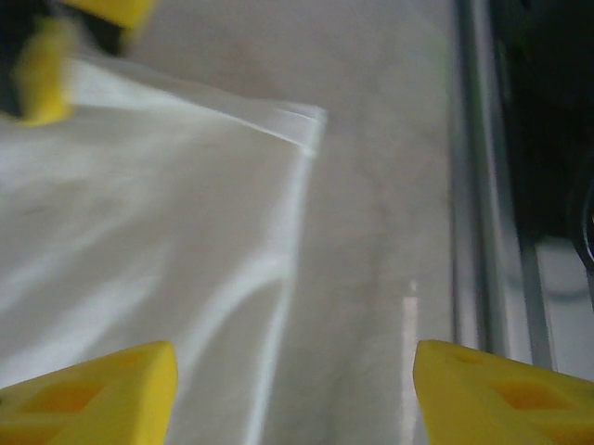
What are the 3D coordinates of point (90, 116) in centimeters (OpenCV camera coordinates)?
(-9.9, -5.3, 17.7)

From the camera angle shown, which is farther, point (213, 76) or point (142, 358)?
point (213, 76)

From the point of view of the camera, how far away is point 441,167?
177 millimetres

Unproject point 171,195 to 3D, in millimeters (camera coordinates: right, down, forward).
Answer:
(-54, -13, 163)

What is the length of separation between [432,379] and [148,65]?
195 millimetres

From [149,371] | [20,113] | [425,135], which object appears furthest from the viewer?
[425,135]

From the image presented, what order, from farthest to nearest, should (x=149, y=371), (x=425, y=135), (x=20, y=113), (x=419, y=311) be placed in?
(x=425, y=135), (x=419, y=311), (x=20, y=113), (x=149, y=371)

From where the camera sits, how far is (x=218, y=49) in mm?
199

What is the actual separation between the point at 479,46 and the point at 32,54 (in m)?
0.221

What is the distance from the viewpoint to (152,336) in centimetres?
14.0

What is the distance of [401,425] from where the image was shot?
13.2 centimetres

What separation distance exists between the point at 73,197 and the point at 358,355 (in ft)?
0.455

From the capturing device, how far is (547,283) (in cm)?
15.7

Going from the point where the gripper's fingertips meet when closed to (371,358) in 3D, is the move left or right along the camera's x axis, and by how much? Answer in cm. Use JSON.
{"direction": "right", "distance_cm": 3.0}

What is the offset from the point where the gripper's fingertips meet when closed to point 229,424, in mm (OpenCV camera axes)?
(-23, 37, 37)

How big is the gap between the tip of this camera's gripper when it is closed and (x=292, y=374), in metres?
0.049

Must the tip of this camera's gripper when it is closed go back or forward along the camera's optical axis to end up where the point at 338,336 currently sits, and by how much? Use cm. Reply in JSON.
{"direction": "forward", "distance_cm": 5.1}

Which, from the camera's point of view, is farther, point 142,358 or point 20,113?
point 20,113

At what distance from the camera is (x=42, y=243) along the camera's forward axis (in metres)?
0.151

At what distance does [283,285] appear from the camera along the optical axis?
15.0 centimetres

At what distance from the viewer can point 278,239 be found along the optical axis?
15.8 centimetres

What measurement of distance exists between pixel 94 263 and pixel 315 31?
16.9cm

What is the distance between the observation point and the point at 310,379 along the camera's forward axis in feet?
0.448

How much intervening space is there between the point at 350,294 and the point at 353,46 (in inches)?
5.56

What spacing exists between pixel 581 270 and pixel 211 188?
0.556 ft

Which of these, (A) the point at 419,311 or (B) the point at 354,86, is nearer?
(A) the point at 419,311

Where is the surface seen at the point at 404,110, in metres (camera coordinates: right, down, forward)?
(0.059, -0.059, 0.190)
